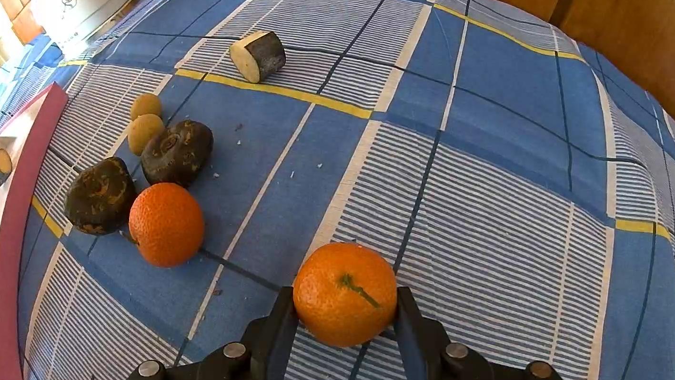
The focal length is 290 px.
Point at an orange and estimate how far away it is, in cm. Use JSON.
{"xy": [345, 293], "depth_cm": 10.2}
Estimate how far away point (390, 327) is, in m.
0.122
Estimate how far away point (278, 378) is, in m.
0.079
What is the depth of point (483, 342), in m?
0.117
